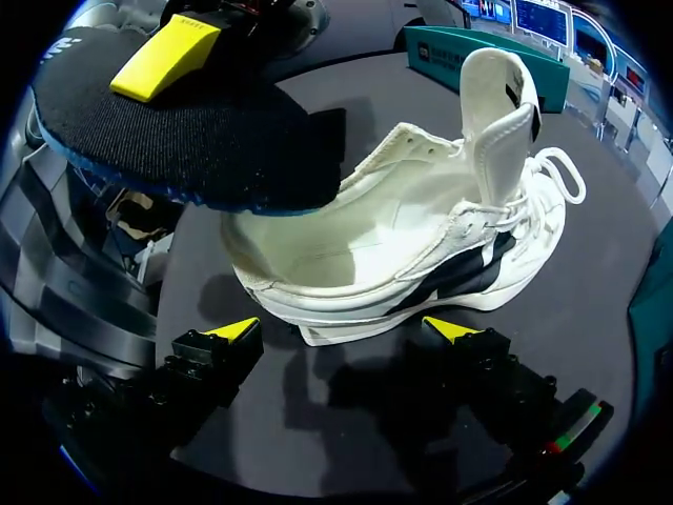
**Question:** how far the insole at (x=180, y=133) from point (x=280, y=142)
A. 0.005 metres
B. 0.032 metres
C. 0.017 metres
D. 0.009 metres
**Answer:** B

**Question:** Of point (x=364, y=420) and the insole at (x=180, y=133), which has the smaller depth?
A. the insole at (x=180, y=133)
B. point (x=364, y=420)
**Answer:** A

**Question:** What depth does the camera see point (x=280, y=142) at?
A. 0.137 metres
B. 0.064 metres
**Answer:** B

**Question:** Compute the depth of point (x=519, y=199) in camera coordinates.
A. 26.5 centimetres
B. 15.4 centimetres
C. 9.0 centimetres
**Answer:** C

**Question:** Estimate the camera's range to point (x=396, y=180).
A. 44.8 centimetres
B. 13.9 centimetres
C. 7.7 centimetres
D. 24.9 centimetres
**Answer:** B

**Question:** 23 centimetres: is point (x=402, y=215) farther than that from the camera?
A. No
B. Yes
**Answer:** A

